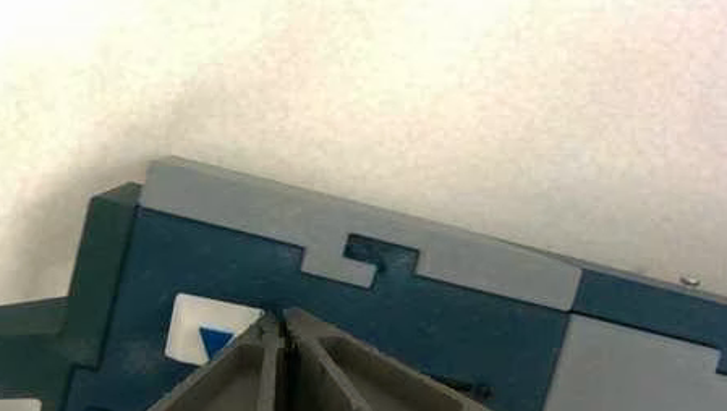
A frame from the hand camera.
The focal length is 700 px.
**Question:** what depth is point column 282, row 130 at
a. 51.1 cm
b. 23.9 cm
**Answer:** b. 23.9 cm

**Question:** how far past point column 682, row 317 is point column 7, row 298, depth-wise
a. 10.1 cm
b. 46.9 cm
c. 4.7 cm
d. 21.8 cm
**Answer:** c. 4.7 cm

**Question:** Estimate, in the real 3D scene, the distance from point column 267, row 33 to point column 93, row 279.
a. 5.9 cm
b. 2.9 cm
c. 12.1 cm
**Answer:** c. 12.1 cm

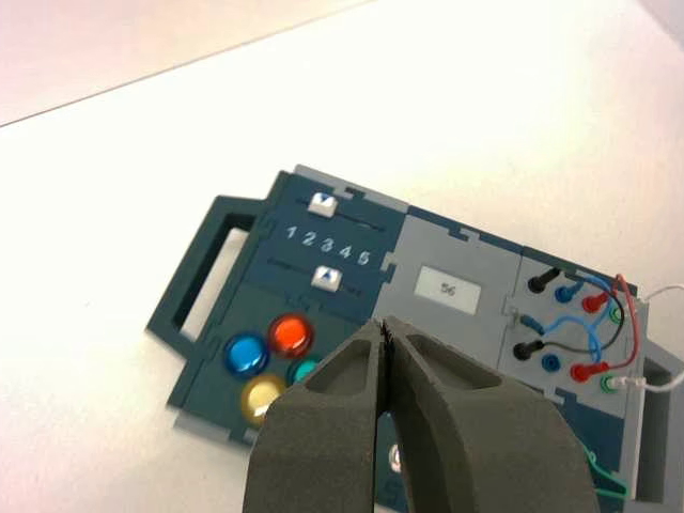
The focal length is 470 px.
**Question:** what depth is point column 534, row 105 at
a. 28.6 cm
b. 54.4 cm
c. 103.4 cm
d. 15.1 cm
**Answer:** b. 54.4 cm

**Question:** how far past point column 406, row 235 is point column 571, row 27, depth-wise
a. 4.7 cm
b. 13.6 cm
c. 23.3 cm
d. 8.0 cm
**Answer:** c. 23.3 cm

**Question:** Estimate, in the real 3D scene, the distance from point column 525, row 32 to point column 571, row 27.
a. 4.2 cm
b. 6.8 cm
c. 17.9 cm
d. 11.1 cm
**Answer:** b. 6.8 cm

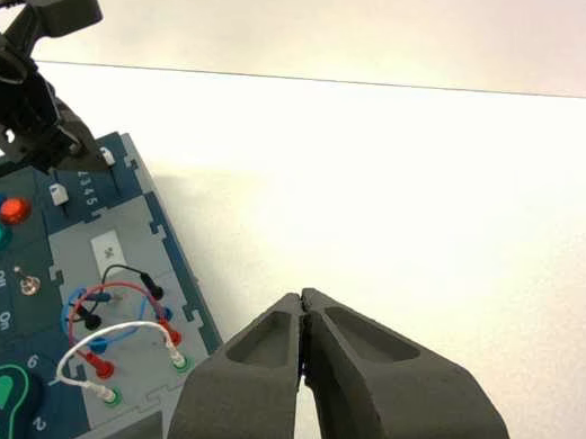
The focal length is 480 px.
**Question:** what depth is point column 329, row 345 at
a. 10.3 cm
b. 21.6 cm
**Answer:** a. 10.3 cm

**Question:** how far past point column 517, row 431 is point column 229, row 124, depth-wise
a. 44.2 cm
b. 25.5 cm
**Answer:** b. 25.5 cm

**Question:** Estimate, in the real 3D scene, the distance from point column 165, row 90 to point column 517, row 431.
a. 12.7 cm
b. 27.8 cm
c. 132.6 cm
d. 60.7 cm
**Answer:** d. 60.7 cm

